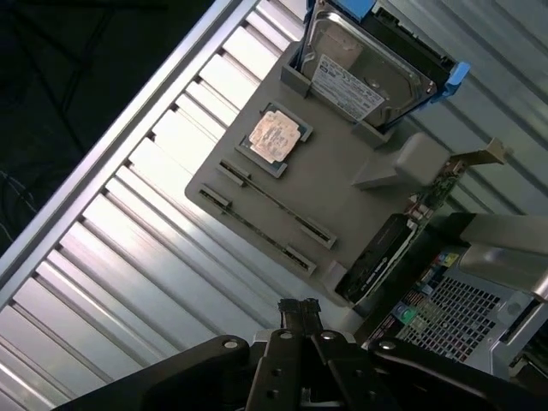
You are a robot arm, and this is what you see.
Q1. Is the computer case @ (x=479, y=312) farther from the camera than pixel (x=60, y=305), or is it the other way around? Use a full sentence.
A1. Of the computer case @ (x=479, y=312) and pixel (x=60, y=305), the one with the larger depth is pixel (x=60, y=305).

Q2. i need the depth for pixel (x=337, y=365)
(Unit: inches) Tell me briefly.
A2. Pixel (x=337, y=365) sits 4 inches from the camera.

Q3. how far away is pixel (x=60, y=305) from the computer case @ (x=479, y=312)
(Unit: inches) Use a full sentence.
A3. In the real scene, the computer case @ (x=479, y=312) and pixel (x=60, y=305) are separated by 16 inches, point to point.

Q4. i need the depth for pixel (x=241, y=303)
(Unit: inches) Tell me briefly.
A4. Along the camera's viewing axis, pixel (x=241, y=303) is 15 inches out.

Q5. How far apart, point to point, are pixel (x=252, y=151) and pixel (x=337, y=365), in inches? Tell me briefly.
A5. From pixel (x=252, y=151) to pixel (x=337, y=365) it is 11 inches.

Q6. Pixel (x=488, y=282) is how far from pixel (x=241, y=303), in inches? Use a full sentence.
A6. Measured point to point, pixel (x=241, y=303) and pixel (x=488, y=282) are 9 inches apart.

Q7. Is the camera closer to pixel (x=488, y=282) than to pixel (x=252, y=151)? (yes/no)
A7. yes

